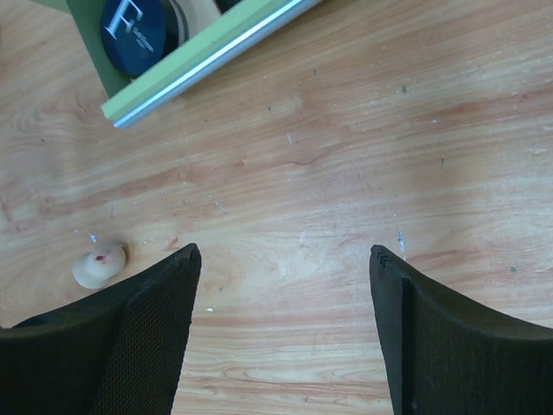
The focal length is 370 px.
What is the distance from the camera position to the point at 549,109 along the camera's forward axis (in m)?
0.204

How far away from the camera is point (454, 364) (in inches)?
2.64

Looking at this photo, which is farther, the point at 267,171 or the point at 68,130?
the point at 68,130

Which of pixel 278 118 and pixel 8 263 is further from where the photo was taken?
pixel 8 263

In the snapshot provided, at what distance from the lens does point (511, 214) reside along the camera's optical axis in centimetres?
22.0

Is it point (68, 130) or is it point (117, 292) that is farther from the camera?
point (68, 130)

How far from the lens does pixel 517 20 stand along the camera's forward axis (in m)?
0.205

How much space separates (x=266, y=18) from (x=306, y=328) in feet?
0.752

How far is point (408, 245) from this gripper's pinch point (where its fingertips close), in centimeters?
13.8

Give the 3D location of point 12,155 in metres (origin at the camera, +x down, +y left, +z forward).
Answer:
(-0.064, 0.320, 0.471)

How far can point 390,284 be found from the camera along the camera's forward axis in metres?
0.113

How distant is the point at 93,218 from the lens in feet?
1.359

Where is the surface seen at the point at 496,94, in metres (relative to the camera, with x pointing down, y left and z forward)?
(-0.068, -0.134, 0.215)

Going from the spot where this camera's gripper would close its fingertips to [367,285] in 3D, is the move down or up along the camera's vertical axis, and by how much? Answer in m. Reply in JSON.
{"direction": "down", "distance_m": 0.040}

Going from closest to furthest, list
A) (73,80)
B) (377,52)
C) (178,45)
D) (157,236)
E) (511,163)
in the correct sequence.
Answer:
(511,163), (377,52), (178,45), (157,236), (73,80)

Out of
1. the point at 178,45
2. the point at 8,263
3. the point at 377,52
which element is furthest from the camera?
the point at 8,263

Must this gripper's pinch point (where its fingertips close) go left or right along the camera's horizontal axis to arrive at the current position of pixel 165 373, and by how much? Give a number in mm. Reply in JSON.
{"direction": "left", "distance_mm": 37}

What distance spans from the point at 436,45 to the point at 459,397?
22.4 centimetres

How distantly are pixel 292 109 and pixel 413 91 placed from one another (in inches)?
3.52

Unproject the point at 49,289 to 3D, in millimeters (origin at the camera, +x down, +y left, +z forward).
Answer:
(101, 279, 475)

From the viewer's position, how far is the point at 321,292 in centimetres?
29.3

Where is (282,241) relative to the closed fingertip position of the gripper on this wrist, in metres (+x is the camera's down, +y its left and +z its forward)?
(0.009, -0.001, 0.154)

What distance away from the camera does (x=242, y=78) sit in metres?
0.300

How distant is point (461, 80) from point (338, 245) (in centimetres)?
14.0

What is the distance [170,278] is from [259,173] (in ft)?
0.641

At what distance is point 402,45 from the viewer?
23.8 cm

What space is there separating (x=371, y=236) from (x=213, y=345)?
191mm
